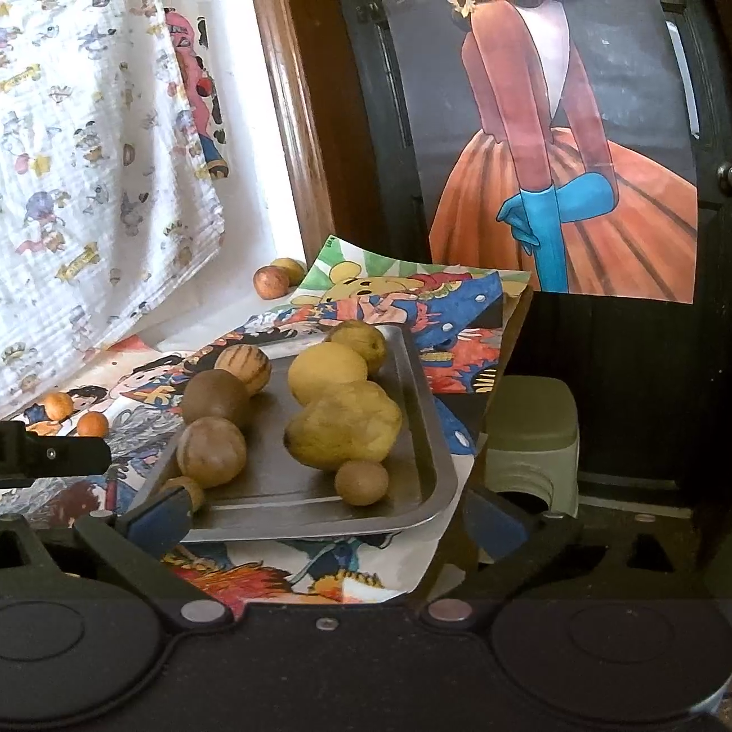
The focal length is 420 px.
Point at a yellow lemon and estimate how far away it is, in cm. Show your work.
Pixel: (327, 366)
Edges: (287, 384), (360, 355)
Size in pixels = √((360 - 287)² + (384 - 355)²) = 79 px
Real size ≈ 6.1 cm
Depth = focal length · real size / size in pixels = 420 · 6.1 / 79 = 32.4 cm
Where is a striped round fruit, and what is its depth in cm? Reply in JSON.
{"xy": [211, 451], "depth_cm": 26.7}
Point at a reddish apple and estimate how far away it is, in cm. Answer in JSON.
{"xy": [271, 282], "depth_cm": 71.5}
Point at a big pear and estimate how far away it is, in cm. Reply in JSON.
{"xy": [346, 425], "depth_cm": 24.3}
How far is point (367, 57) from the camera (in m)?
0.714
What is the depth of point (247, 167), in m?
0.722
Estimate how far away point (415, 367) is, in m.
0.347
